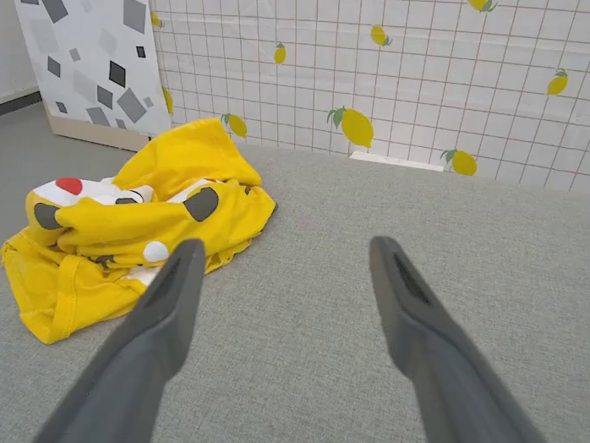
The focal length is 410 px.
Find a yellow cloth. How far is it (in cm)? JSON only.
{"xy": [94, 243], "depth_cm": 29.9}
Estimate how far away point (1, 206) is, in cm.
111.9
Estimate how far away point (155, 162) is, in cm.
38.2
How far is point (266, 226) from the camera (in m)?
0.372
